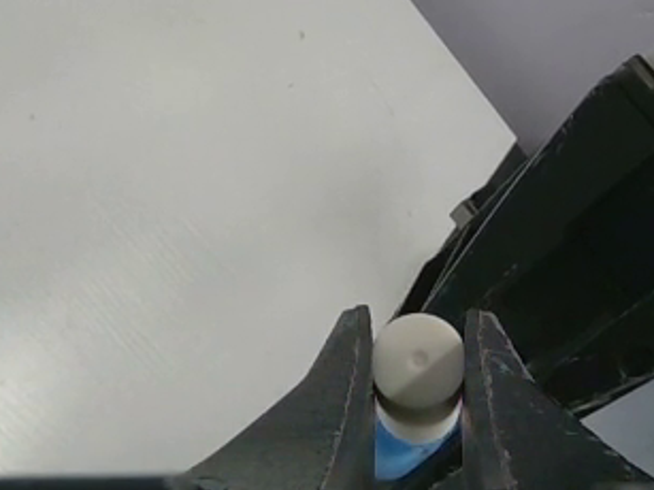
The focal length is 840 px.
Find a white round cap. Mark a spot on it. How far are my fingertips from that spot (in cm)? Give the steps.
Where the fingertips would meet: pixel (422, 327), depth ≈ 14.9 cm
White round cap: pixel (416, 354), depth ≈ 12.9 cm
Ahead = object depth − fingertip depth = 12.9 − 14.9 = -2.0 cm
Right of the fingertips ≈ -0.1 cm
Down from the fingertips ≈ 0.2 cm
Distance = √(ahead² + right² + down²) = √((-2.0)² + (-0.1)² + 0.2²) = 2.0 cm
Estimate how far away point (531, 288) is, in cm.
23.9
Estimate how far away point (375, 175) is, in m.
0.686
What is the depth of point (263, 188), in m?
0.593
